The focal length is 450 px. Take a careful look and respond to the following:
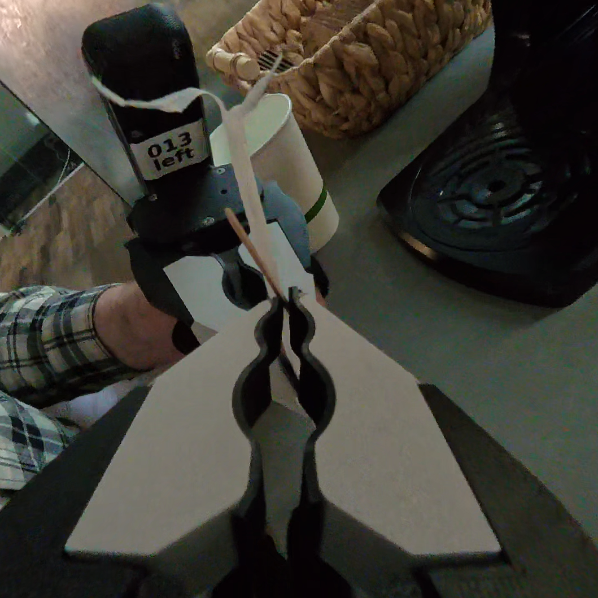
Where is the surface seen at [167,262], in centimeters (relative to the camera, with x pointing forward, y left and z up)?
(22.6, 6.5, 1.6)

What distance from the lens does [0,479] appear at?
0.772ft

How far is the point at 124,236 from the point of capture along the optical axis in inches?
136.69

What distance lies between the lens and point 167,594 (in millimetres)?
54

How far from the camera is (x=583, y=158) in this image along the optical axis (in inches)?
11.74

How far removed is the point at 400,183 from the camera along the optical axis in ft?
1.232

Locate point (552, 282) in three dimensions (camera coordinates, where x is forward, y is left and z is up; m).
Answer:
(0.257, -0.139, 0.007)

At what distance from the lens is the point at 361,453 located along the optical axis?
7.7 cm

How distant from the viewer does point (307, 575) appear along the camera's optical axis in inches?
9.18

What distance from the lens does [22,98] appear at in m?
0.632

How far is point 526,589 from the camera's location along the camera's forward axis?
0.188 ft

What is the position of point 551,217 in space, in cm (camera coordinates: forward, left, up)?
(28.3, -15.1, 4.6)
